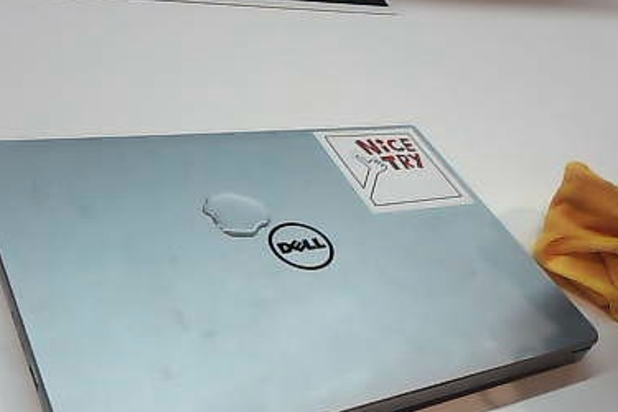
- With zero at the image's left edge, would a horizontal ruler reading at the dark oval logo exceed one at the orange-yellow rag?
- no
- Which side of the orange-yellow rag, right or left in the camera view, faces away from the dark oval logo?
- right
